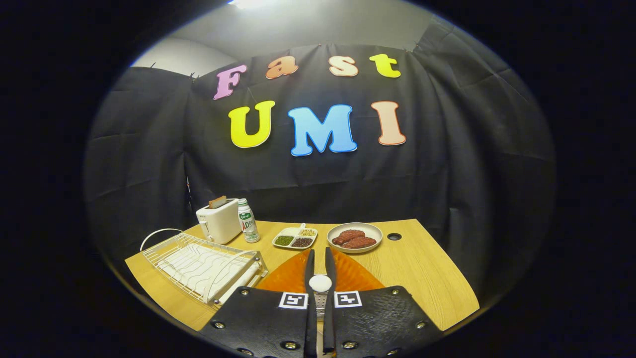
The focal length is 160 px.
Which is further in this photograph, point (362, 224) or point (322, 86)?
point (322, 86)

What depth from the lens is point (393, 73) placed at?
0.707m

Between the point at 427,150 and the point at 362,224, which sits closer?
the point at 362,224

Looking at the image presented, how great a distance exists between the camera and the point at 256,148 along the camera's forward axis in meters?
0.813

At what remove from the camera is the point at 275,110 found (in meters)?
0.776

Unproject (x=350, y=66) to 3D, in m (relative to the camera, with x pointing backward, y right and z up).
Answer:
(-0.718, 0.171, 0.827)

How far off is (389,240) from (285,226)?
0.456 m

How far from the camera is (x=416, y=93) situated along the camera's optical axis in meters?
0.703

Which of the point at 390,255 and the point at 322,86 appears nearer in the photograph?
the point at 390,255

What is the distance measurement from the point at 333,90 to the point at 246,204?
0.791 metres

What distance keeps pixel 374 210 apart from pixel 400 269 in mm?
531

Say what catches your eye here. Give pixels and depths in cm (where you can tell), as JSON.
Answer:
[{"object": "orange ribbed plate", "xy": [293, 276]}, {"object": "dish rack", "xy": [203, 266], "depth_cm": 36.0}, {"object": "spoon", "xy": [320, 284]}, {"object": "small bottle", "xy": [247, 221], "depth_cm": 54.5}, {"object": "white toaster", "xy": [218, 221], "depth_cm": 50.8}]

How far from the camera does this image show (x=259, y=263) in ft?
1.294

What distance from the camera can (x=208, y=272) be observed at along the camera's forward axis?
0.336m

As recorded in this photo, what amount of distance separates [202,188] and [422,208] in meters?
1.379

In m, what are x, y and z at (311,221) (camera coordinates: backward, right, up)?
(-0.886, -0.059, -0.226)

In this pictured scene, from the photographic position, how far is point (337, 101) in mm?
768

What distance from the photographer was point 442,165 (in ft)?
2.419
